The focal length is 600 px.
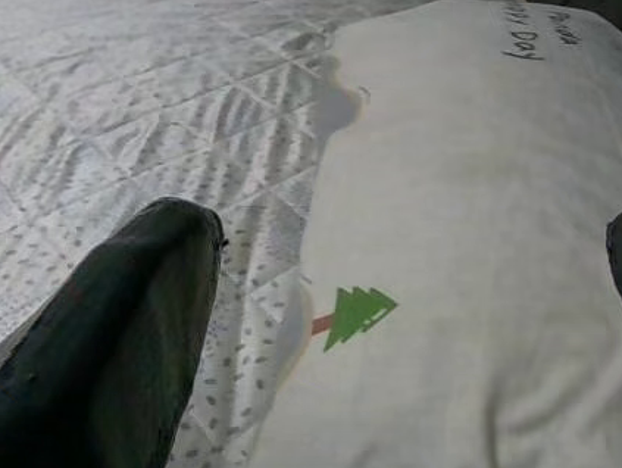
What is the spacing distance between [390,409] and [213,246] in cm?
22.2

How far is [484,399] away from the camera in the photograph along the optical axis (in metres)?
0.284

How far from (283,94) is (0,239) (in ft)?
1.131

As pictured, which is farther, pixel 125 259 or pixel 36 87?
pixel 36 87

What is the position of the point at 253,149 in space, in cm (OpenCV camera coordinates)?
(-6.2, -9.3, 67.0)

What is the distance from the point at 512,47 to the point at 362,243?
0.223 m

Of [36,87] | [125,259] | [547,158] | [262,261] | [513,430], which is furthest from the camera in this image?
[36,87]

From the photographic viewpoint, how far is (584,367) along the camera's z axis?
27.9 cm

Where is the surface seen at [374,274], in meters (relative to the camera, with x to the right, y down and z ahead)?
(0.038, 0.024, 0.356)

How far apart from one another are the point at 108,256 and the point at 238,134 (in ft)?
2.047

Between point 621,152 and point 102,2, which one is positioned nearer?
point 621,152

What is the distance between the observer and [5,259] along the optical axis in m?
0.559

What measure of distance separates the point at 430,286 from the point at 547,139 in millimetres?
134

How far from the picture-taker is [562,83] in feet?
1.385

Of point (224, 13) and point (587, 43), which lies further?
point (224, 13)

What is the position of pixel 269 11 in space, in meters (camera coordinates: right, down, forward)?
(-0.063, -0.344, 0.919)

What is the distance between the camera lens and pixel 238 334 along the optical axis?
49.9 centimetres

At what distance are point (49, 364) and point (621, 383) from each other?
0.904 feet

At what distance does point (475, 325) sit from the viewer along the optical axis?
0.303 m

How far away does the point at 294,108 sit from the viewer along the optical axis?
0.727 m

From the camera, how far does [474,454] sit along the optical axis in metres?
0.276

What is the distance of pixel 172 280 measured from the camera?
8.4cm

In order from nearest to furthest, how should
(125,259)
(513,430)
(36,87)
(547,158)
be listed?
1. (125,259)
2. (513,430)
3. (547,158)
4. (36,87)
